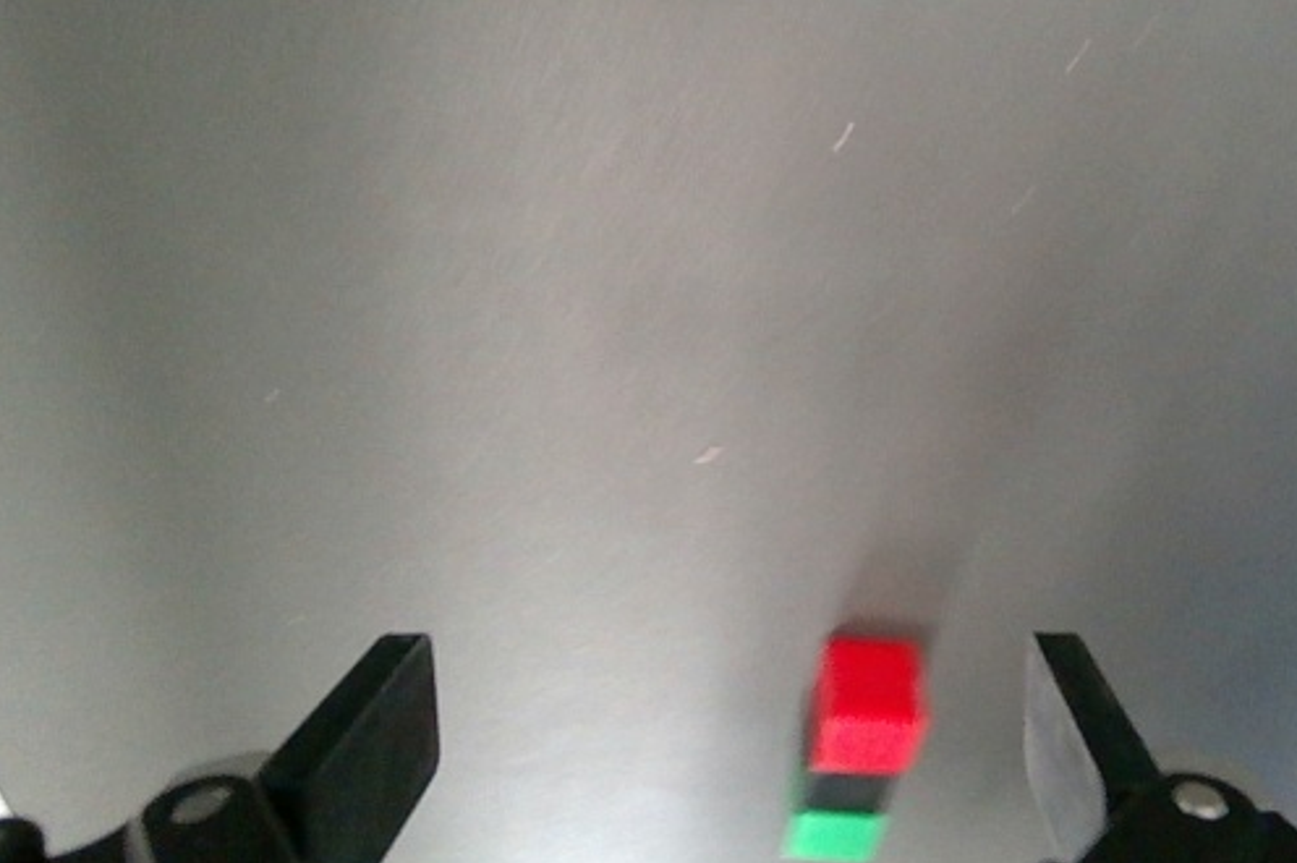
Question: Find the true width of the red cube near column 866, row 702.
a) 0.042 m b) 0.079 m c) 0.022 m d) 0.149 m
Answer: a) 0.042 m

Question: Need depth of the green cube near column 819, row 835 from the camera.
a) 0.431 m b) 2.484 m c) 1.386 m d) 0.773 m
Answer: a) 0.431 m

Question: What's the range from the camera to the red cube near column 866, row 702?
a) 0.098 m b) 0.191 m c) 0.373 m
Answer: c) 0.373 m

Question: how far away is the red cube near column 866, row 702 from the green cube near column 819, row 835
a) 0.100 m b) 0.071 m c) 0.035 m d) 0.050 m
Answer: a) 0.100 m

